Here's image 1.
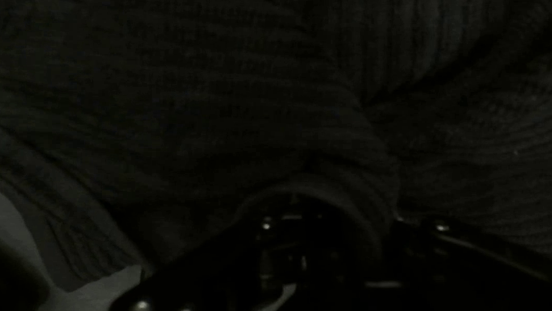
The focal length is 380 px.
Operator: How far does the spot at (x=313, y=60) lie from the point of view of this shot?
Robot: 0.139m
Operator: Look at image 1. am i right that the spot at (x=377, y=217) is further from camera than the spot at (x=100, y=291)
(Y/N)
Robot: N
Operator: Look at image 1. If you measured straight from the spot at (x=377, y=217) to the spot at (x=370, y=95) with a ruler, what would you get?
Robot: 0.048m
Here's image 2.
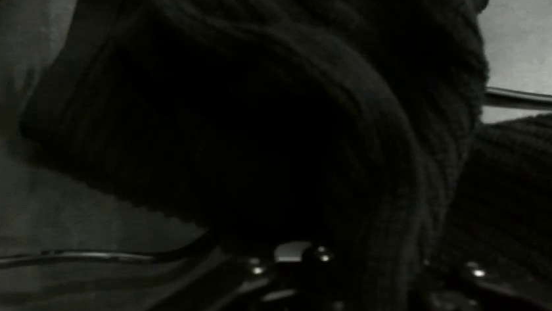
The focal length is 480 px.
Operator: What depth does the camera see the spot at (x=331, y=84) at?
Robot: 0.140m
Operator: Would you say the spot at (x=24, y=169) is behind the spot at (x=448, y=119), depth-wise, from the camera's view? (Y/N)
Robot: Y
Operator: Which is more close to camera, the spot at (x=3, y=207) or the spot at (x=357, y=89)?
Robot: the spot at (x=357, y=89)
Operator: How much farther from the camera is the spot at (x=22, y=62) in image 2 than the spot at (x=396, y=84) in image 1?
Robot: 0.069m
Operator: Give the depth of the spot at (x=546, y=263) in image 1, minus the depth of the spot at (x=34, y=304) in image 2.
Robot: -0.092m
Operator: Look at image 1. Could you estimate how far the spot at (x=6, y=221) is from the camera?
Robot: 0.228m
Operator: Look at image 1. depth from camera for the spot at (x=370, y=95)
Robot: 0.147m
